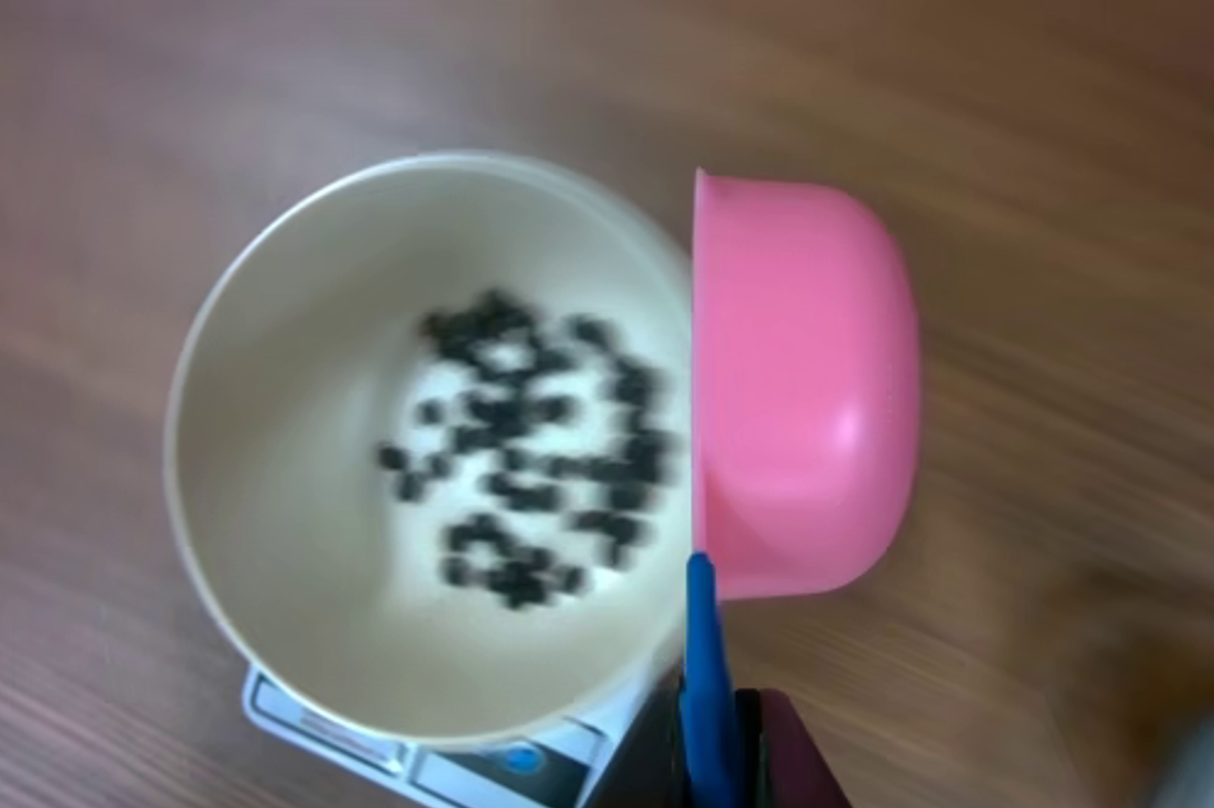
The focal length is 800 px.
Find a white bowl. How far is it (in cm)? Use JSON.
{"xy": [428, 667], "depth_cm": 25.7}
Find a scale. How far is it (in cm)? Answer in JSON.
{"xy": [511, 789], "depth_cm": 30.7}
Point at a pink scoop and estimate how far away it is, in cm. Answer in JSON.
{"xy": [804, 306], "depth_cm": 11.4}
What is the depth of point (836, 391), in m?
0.11
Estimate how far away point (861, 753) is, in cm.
31.4
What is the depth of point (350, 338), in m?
0.27
